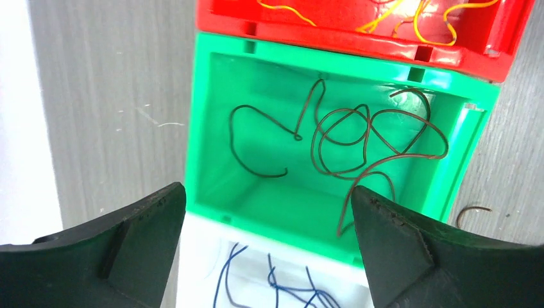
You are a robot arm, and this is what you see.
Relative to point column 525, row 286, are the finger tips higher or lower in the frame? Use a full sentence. The finger tips are higher in the frame.
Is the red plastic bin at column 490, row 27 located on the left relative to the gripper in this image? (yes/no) no
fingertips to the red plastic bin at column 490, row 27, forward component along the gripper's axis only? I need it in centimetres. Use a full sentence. In the gripper's forward direction, the gap from the tips to the red plastic bin at column 490, row 27 measures 6.7 cm.
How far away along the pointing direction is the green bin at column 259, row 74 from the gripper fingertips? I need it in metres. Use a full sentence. Moving straight along its axis, the tool tip reaches the level of the green bin at column 259, row 74 after 0.116 m.
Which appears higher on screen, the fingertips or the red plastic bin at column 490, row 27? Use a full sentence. The red plastic bin at column 490, row 27 is higher in the photo.
